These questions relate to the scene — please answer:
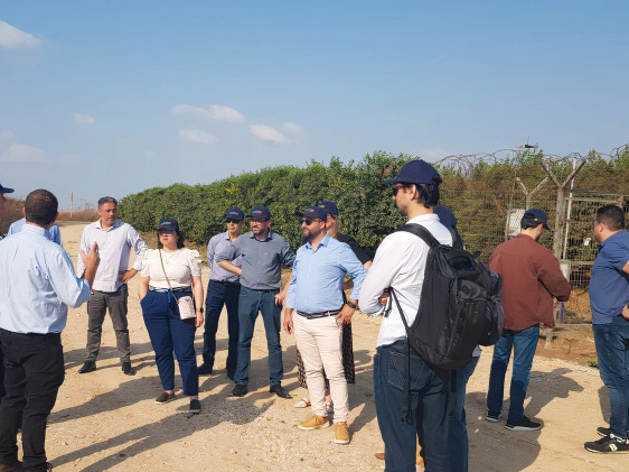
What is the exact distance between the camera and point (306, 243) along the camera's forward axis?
5484 millimetres

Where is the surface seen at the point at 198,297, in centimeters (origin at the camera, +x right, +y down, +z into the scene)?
(-118, 63, 565)

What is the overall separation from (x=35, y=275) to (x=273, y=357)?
3.25 m

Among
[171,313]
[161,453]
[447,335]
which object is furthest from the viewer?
[171,313]

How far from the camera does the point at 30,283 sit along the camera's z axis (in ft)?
11.9

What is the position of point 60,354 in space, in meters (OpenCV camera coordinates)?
(-1.78, 0.83, 3.79)

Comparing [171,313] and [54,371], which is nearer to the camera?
[54,371]

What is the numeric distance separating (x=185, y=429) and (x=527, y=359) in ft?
10.9

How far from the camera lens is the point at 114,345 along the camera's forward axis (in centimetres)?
821

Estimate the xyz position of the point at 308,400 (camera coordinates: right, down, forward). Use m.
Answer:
(-0.07, 1.78, 6.02)

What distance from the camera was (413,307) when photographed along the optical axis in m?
3.19

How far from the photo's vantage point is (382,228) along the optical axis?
530 inches

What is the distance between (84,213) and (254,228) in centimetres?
4065

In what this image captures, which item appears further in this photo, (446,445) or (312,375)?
(312,375)

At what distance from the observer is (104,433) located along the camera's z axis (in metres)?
4.96

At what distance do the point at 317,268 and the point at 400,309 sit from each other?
2028mm

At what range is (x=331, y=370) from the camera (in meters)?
5.14

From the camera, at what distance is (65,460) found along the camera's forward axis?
4.36m

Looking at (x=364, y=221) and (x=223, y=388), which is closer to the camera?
(x=223, y=388)

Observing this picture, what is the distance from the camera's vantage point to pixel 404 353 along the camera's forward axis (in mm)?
3151

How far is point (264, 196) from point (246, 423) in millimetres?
13237

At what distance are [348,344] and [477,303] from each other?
9.15 feet

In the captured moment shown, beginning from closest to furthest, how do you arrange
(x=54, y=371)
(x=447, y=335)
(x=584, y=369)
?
(x=447, y=335)
(x=54, y=371)
(x=584, y=369)
